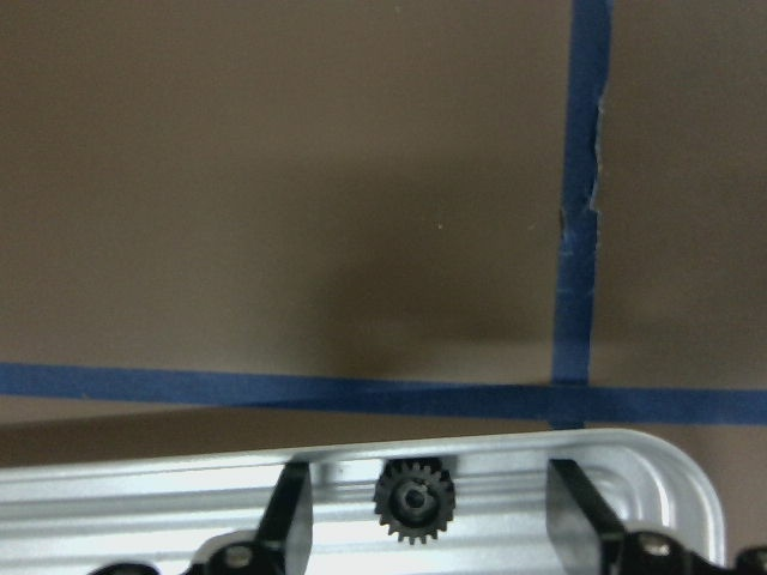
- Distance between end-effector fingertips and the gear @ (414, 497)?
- approximately 0.015 metres
